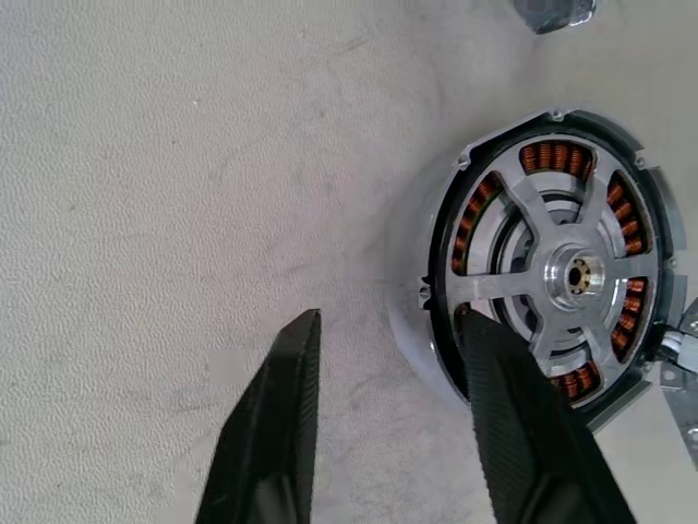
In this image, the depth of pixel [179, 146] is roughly 4.4 in.
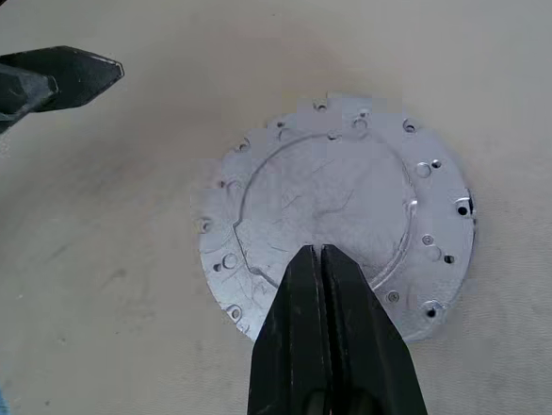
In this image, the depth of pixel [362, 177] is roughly 4.5 in.
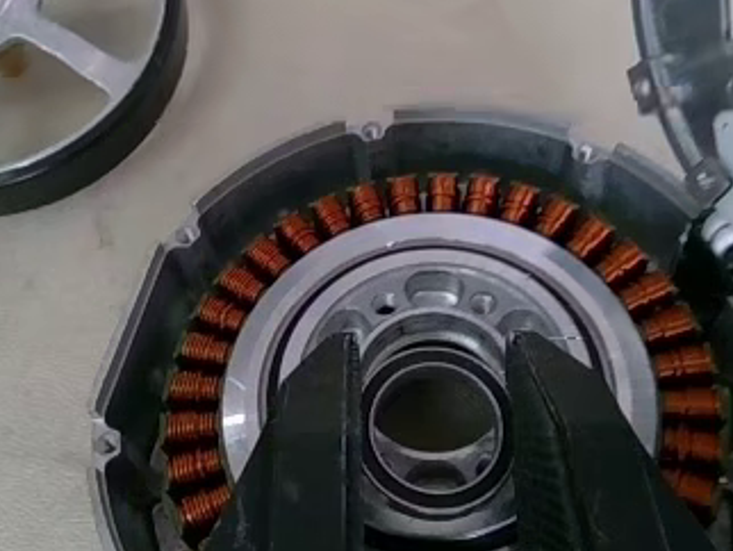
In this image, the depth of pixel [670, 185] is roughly 4.9 in.
